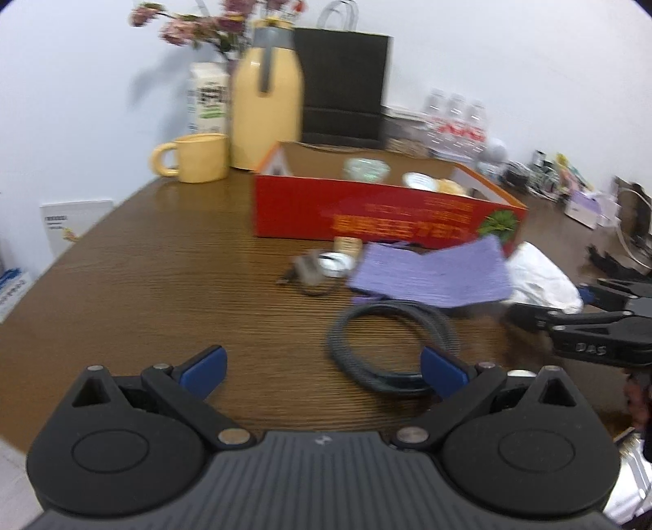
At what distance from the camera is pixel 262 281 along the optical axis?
265 mm

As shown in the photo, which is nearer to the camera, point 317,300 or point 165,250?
point 317,300

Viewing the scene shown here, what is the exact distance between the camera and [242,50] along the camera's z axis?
21.02 inches

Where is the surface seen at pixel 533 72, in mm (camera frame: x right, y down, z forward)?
(651, -624, 622)

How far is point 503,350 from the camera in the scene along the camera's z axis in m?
0.21

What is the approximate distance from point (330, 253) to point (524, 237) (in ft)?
1.17

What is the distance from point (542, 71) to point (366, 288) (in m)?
0.99

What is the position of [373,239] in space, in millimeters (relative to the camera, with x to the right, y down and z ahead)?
(55, -36, 333)

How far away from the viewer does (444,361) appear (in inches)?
4.55

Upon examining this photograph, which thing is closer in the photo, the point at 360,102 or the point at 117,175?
the point at 360,102

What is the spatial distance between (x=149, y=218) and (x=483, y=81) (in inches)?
35.24

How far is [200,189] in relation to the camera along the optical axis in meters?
0.46

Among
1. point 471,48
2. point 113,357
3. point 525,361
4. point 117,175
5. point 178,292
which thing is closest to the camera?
point 113,357

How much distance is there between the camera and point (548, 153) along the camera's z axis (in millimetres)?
767

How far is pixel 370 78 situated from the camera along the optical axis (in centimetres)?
58.3

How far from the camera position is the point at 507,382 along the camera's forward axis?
0.08 m

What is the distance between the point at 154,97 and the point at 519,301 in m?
0.95

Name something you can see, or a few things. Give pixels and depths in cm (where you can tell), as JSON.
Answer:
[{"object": "red box", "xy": [367, 212], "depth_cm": 31.2}, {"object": "purple cloth", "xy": [432, 273], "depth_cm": 28.2}, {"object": "wooden table", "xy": [163, 285], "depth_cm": 24.5}, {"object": "coiled cable", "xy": [387, 343]}]
